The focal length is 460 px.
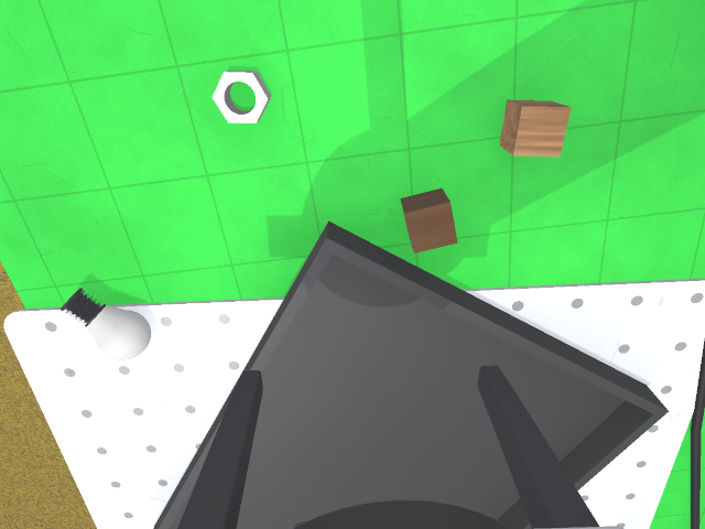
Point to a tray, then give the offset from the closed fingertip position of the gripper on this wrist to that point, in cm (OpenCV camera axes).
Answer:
(409, 396), offset (2.6, 3.7, 10.7)

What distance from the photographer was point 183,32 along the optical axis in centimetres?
18.0

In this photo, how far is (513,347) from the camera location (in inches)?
9.57

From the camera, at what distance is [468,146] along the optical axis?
20.1 cm

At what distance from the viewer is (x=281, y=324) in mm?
215

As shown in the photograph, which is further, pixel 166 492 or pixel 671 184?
pixel 166 492

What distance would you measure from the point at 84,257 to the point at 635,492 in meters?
0.360

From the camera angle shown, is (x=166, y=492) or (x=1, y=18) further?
(x=166, y=492)

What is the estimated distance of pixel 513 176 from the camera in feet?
0.679

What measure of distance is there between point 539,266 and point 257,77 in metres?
0.158

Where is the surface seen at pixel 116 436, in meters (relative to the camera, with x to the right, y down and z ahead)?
(-0.142, 0.104, 0.274)

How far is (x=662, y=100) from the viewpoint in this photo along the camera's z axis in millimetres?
193

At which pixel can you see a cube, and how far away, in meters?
(429, 220), 0.195 meters

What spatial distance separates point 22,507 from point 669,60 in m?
1.879

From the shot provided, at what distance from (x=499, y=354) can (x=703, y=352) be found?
112 mm

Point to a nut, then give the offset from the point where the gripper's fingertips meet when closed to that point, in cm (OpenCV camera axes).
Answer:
(227, 101), offset (-5.7, -10.4, 3.5)

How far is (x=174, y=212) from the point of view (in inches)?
8.40

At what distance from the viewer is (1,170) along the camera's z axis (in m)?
0.204

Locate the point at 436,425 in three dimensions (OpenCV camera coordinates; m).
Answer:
(0.050, 0.095, 0.268)

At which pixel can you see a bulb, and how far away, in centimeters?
(111, 326), 21.6 centimeters

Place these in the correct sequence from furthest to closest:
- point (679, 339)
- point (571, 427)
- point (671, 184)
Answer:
point (571, 427) → point (679, 339) → point (671, 184)
